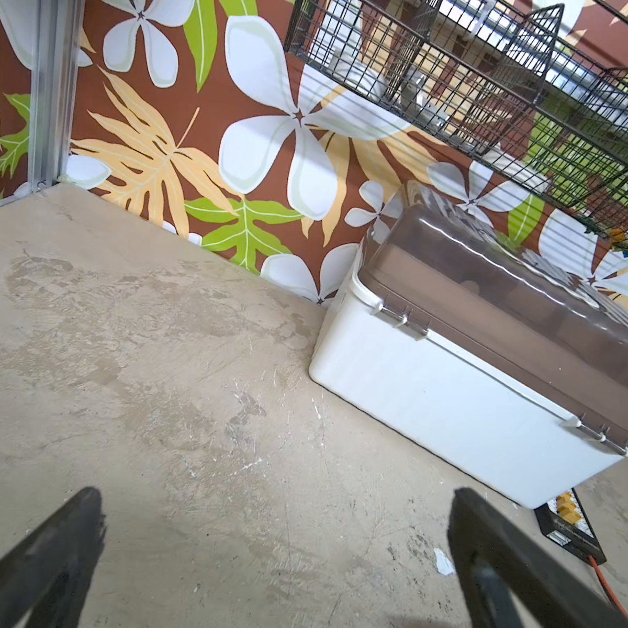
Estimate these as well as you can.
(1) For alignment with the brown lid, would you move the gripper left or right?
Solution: Hmm, right.
